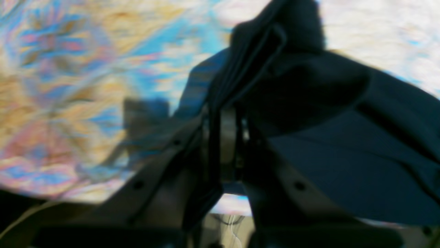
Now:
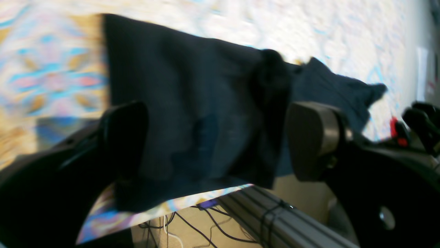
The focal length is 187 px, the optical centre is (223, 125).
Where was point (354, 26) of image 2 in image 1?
out of view
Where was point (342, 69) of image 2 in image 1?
out of view
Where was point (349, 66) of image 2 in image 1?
out of view
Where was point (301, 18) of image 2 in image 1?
out of view
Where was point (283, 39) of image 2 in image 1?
out of view
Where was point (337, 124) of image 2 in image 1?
on the gripper
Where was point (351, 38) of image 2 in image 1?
out of view
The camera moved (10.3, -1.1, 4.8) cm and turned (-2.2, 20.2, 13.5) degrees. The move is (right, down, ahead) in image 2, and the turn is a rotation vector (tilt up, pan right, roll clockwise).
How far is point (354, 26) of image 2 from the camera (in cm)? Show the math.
In image 1: out of view, so can't triangulate
Estimated depth ≈ 39.2 cm
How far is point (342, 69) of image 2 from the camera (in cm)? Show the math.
In image 1: out of view, so can't triangulate
Estimated depth ≈ 39.1 cm
